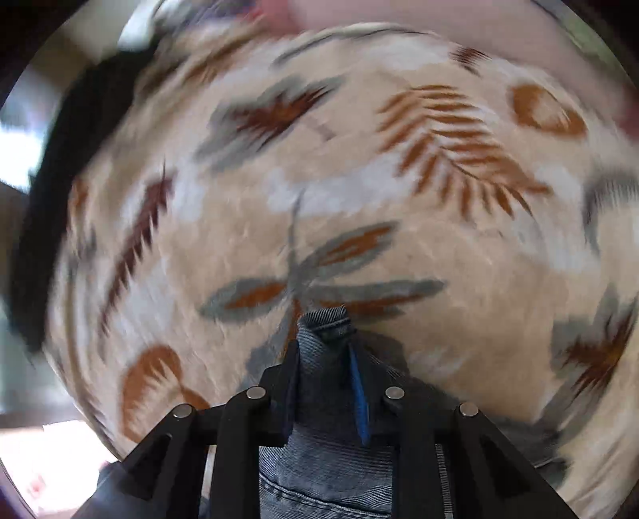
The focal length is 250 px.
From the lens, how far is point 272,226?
0.542 ft

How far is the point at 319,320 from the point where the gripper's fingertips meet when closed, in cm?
2.0

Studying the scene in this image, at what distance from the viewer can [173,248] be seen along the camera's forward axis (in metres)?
0.18

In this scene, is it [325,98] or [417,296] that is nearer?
[417,296]

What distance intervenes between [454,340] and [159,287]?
0.23m

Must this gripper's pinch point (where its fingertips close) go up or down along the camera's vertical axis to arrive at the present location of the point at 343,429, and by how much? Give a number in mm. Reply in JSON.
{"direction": "down", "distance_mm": 31}

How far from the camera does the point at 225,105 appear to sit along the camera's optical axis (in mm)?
207

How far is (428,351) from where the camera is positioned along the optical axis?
133 mm

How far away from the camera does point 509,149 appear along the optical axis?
13.9cm

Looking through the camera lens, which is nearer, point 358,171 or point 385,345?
point 385,345

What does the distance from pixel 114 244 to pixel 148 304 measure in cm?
10.6

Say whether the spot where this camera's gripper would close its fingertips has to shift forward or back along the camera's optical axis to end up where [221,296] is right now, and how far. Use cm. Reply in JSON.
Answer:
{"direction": "forward", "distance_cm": 3.4}

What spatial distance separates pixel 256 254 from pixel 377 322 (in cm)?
9.1

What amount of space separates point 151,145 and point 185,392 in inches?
11.14

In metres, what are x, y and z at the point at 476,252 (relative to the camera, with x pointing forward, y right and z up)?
(0.135, 0.098, 0.018)

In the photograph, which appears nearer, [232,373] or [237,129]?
[232,373]

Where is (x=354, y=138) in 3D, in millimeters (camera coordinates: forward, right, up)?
(167, 23, 111)

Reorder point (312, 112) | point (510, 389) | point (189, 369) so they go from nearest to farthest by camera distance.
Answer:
point (510, 389) < point (189, 369) < point (312, 112)

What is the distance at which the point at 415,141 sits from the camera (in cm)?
15.7

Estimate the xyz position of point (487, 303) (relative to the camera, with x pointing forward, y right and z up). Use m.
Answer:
(0.129, 0.102, -0.014)

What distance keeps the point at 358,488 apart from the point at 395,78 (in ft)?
1.04

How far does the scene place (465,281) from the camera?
13.5cm

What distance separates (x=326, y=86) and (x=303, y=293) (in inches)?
7.90

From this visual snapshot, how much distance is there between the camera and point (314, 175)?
0.17 meters

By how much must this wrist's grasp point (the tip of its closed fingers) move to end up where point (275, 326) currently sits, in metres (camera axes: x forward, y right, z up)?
(0.024, -0.032, 0.008)

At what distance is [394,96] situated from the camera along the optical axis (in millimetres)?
168

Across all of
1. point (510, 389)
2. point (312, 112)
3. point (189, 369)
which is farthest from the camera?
point (312, 112)
